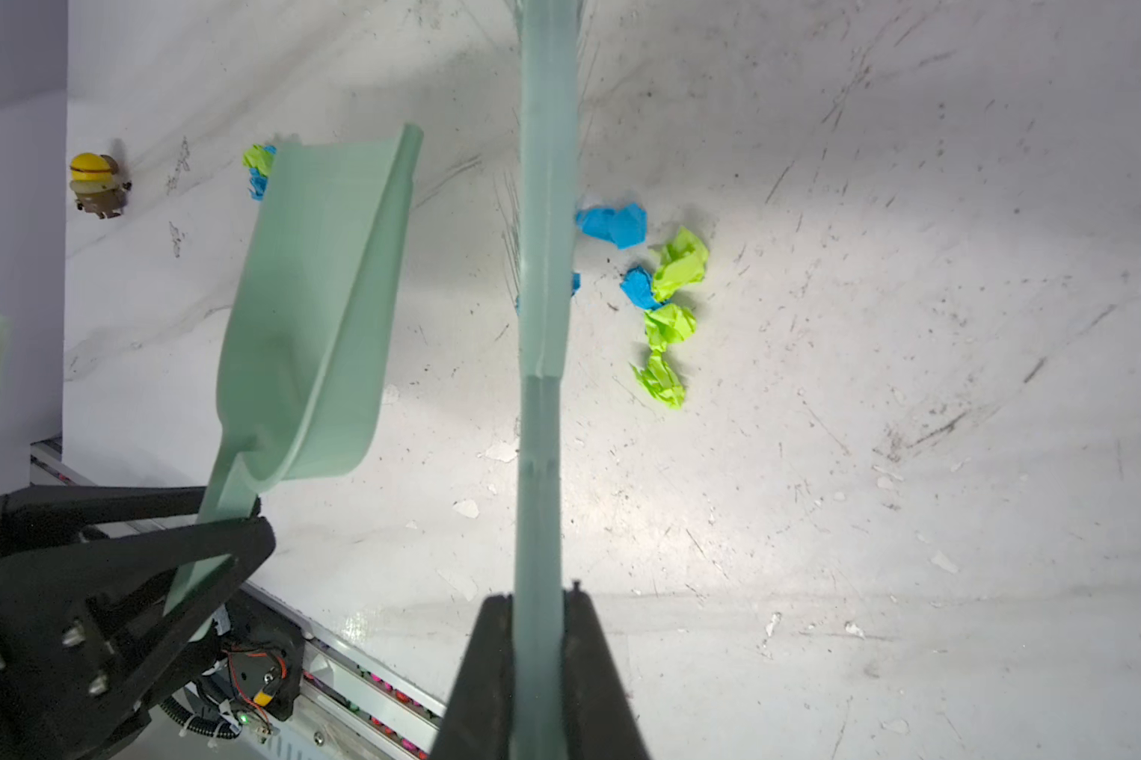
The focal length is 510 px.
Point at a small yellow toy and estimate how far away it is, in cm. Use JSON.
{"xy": [99, 188], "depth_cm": 41.6}
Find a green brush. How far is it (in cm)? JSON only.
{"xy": [552, 82], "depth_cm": 8.9}
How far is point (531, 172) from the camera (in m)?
0.088
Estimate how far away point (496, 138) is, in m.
0.283
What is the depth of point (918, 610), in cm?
21.4
